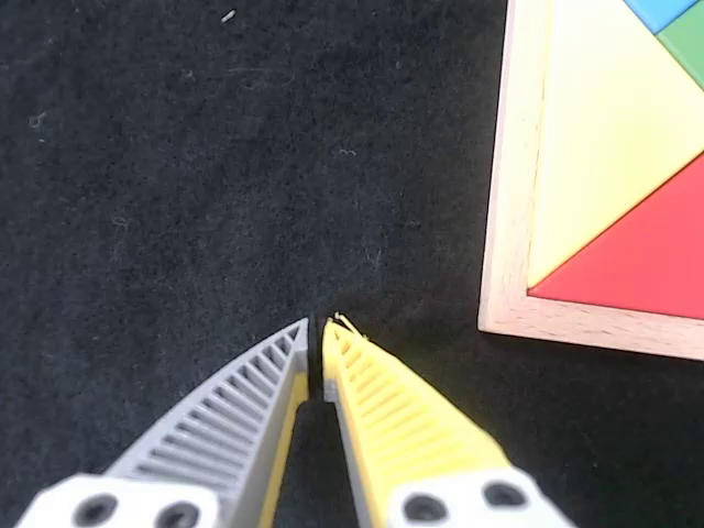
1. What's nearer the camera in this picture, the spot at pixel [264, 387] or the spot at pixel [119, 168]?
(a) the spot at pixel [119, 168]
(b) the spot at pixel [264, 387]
b
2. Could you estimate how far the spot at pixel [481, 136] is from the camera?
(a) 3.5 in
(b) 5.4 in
b
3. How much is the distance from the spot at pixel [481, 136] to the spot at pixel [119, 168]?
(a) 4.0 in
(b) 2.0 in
a
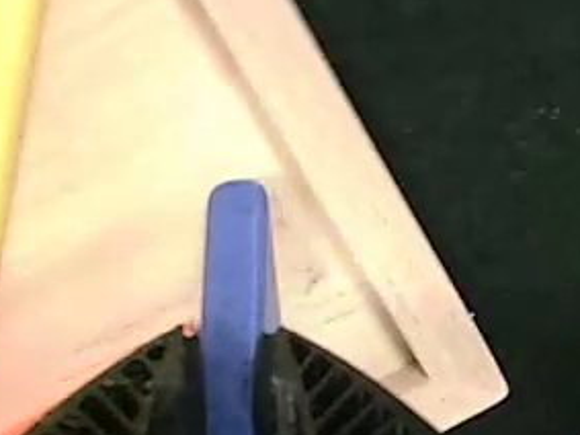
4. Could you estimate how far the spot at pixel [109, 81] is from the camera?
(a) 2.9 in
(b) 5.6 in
b
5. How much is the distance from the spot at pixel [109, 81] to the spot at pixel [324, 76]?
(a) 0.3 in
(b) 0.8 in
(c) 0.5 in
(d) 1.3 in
d
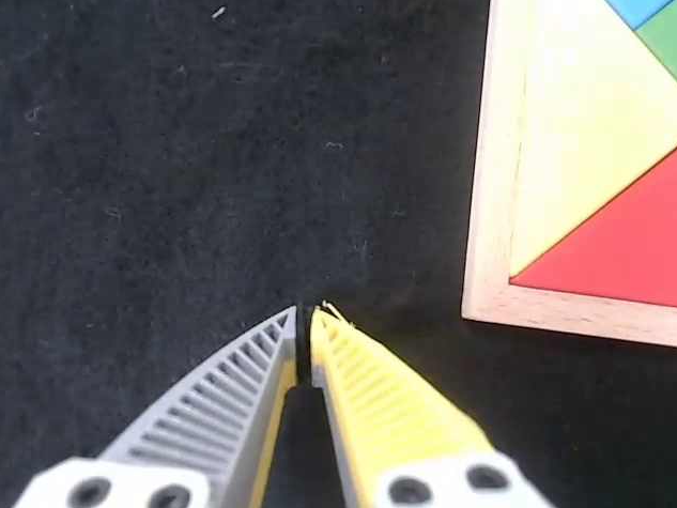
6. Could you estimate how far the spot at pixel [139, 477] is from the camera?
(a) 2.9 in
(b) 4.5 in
a
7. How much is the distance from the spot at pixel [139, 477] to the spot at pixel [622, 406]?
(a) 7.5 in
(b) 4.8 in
b
